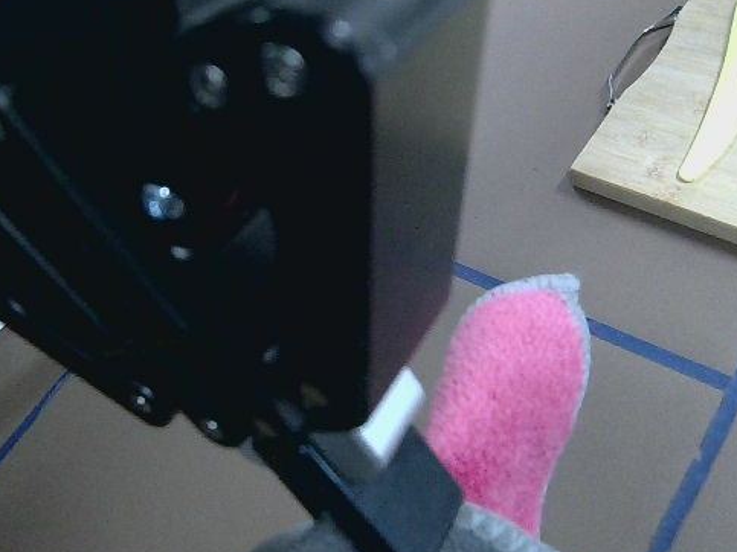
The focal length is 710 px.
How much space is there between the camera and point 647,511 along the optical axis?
36.7 centimetres

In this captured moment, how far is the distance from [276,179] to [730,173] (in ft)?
1.379

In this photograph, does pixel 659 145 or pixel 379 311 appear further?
pixel 659 145

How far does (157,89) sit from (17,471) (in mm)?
481

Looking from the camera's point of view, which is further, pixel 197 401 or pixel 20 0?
pixel 197 401

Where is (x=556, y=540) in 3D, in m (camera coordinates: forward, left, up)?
(0.371, -0.098, -0.138)

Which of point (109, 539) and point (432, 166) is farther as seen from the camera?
point (109, 539)

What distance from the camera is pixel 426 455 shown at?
143 millimetres

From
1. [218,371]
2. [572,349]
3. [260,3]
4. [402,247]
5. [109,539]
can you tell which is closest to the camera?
[260,3]

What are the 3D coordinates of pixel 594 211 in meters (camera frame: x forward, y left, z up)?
(0.473, -0.150, 0.043)

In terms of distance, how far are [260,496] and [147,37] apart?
37.8 cm

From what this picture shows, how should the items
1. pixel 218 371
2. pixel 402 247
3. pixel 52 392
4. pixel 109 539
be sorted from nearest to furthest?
pixel 402 247 → pixel 218 371 → pixel 109 539 → pixel 52 392

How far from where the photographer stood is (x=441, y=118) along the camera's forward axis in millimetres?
100

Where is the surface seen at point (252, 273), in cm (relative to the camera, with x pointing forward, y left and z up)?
(11.4, 1.9, 0.0)

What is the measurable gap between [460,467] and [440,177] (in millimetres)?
76

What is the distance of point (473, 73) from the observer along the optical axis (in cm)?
10.3

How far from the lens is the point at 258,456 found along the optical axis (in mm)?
153

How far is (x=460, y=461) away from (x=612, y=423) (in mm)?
268

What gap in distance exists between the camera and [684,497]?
0.366m

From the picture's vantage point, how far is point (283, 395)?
0.133 metres

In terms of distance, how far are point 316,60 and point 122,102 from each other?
33mm

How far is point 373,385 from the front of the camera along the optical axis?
125 millimetres

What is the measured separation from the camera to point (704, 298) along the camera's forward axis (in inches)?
16.54
